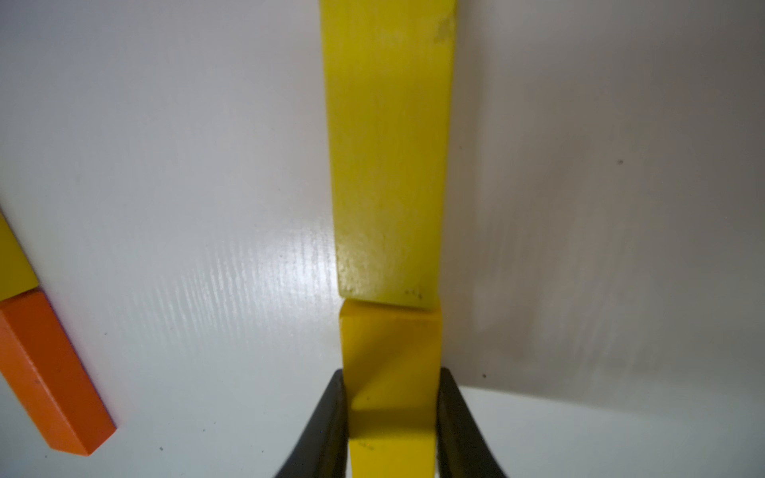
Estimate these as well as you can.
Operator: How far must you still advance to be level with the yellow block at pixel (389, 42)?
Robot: 0.8 centimetres.
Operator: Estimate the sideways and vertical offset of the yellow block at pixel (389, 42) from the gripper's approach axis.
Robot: 0.1 centimetres to the left, 9.7 centimetres up.
